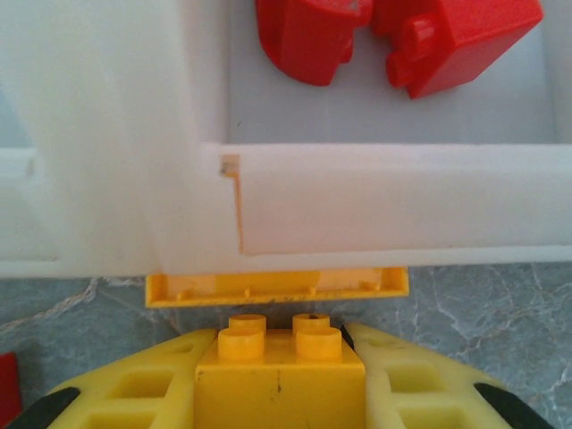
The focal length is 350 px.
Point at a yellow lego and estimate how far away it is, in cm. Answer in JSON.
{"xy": [279, 375], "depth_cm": 6.3}
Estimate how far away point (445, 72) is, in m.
0.09
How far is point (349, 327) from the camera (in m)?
0.09
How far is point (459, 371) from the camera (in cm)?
6.6
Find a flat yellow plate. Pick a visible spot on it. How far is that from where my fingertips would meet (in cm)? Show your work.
Where the fingertips would meet: at (286, 345), depth: about 9.4 cm
Flat yellow plate: at (277, 286), depth: about 8.6 cm
Ahead = object depth - fingertip depth = 8.6 - 9.4 = -0.8 cm
Right of the fingertips: about -0.2 cm
Down from the fingertips: about -1.7 cm
Total distance = sqrt(ahead^2 + right^2 + down^2) = sqrt((-0.8)^2 + (-0.2)^2 + (-1.7)^2) = 1.9 cm
